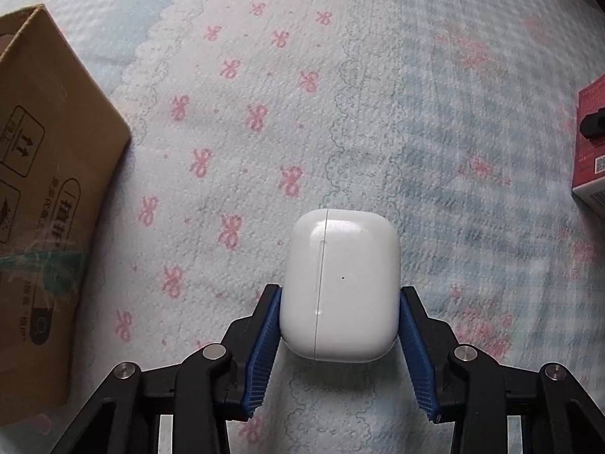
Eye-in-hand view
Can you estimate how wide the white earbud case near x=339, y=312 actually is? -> about 4.1 cm
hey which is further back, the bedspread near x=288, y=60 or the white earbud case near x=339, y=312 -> the bedspread
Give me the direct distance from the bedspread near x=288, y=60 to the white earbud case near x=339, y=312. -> about 14.7 cm
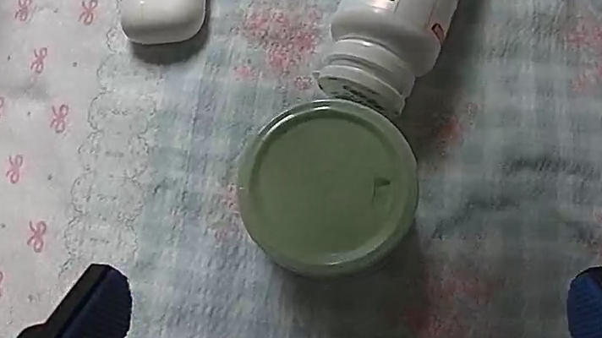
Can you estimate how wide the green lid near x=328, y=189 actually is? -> about 6.9 cm
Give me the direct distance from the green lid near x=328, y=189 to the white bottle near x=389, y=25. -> about 7.1 cm
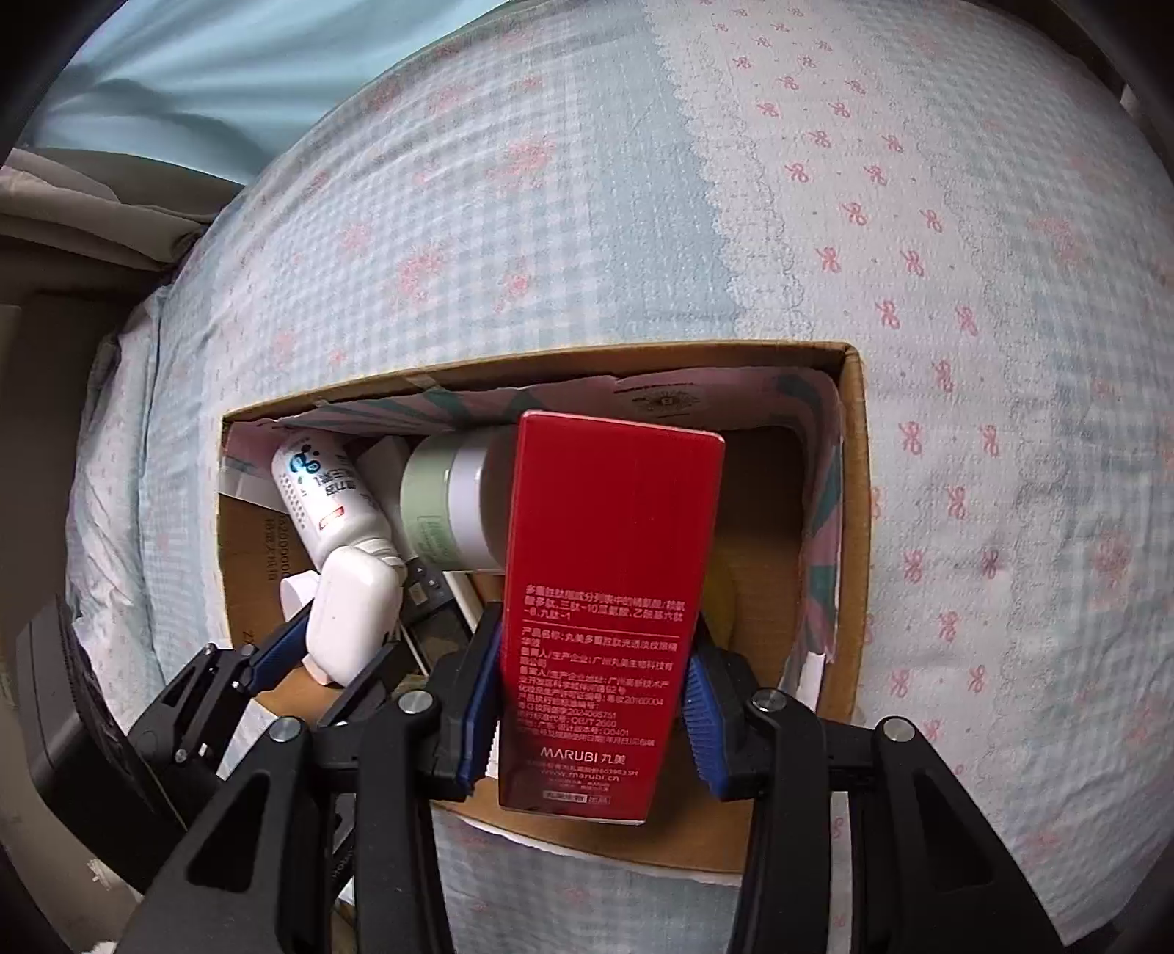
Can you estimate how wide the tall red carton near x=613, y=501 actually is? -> about 4.0 cm
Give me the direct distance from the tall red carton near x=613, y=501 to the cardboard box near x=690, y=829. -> about 12.8 cm
